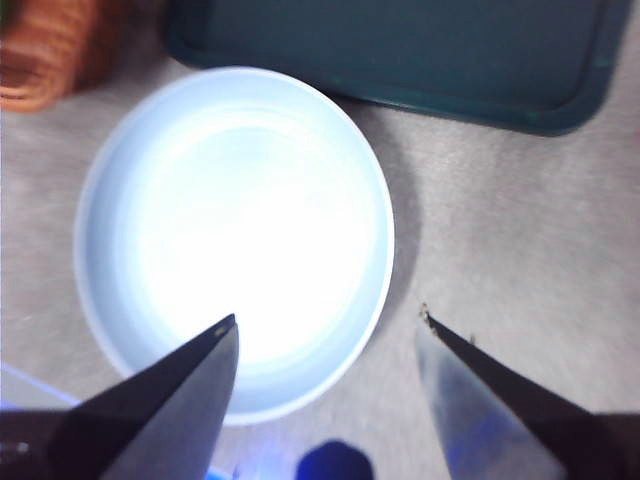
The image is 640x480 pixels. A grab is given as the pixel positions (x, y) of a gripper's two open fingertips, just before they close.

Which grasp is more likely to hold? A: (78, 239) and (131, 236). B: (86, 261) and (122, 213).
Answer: A

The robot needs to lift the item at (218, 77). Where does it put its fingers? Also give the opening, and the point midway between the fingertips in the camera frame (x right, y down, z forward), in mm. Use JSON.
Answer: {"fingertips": [[240, 116], [243, 65]], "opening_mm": 31, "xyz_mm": [-53, -91, 278]}

